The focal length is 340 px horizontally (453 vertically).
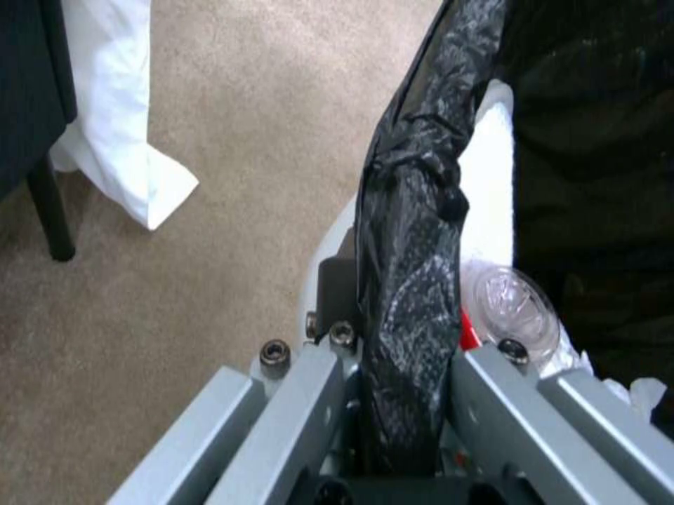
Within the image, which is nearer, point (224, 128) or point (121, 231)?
point (121, 231)

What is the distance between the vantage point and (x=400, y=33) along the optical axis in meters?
1.078

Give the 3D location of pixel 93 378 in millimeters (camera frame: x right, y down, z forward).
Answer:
(-300, 118, 420)

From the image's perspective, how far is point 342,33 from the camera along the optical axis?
36.67 inches

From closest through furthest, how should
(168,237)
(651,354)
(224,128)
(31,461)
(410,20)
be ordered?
(651,354) < (31,461) < (168,237) < (224,128) < (410,20)

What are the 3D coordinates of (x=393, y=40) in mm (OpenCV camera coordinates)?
(173, -482, 1043)

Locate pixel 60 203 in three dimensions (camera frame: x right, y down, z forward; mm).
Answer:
(-320, -42, 393)

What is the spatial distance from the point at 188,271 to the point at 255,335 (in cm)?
12.4

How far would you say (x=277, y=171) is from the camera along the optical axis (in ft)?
2.162

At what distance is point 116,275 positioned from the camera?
0.471m

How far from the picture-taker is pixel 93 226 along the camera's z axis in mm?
479

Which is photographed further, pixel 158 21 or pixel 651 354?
pixel 158 21

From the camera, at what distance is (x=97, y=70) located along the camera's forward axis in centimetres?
35.1

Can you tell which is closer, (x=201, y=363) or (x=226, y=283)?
(x=201, y=363)

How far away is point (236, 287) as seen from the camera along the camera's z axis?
542mm

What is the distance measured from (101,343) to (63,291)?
0.232ft

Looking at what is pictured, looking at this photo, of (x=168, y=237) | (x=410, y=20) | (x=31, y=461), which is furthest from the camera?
(x=410, y=20)

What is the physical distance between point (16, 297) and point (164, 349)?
0.570ft

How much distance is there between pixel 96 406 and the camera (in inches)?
16.23

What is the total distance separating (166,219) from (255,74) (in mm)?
324

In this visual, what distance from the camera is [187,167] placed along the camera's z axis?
1.888 feet

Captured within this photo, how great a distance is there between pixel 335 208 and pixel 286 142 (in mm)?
141

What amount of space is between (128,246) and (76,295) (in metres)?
0.078
